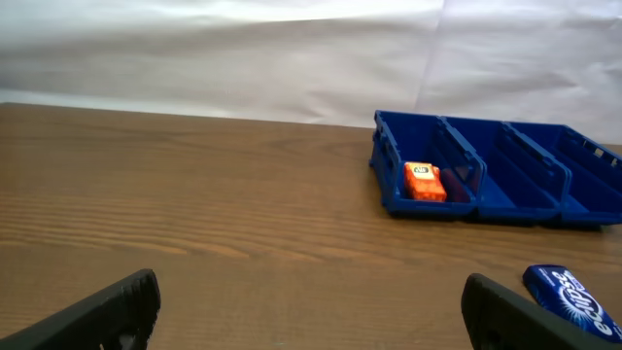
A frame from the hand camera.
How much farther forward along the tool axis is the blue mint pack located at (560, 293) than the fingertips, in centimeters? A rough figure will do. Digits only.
15
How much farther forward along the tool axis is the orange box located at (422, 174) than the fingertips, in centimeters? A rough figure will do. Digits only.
29
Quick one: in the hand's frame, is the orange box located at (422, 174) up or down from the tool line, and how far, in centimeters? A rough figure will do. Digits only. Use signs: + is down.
10
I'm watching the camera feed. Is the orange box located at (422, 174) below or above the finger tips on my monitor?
above
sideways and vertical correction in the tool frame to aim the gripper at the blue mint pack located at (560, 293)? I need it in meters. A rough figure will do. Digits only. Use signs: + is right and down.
(0.22, 0.14)
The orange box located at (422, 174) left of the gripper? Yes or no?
no
